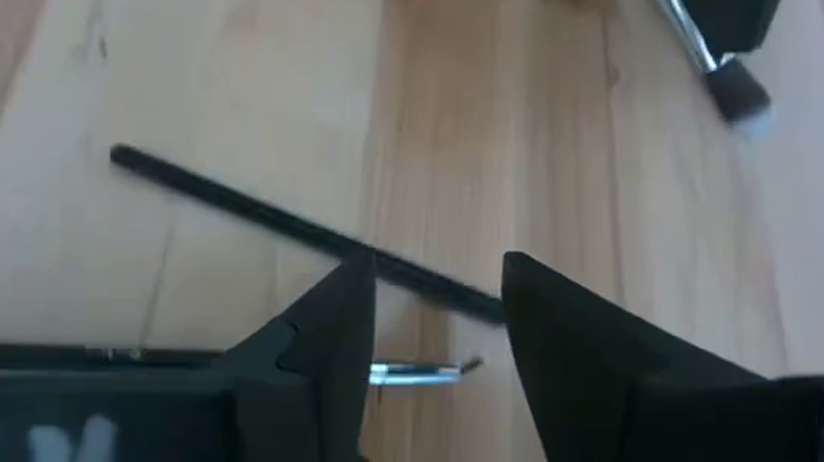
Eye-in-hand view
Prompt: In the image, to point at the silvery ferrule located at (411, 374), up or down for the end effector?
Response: down

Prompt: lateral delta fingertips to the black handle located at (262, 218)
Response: 4.1 cm to the left

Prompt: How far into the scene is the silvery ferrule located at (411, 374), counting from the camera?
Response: 12.1 cm

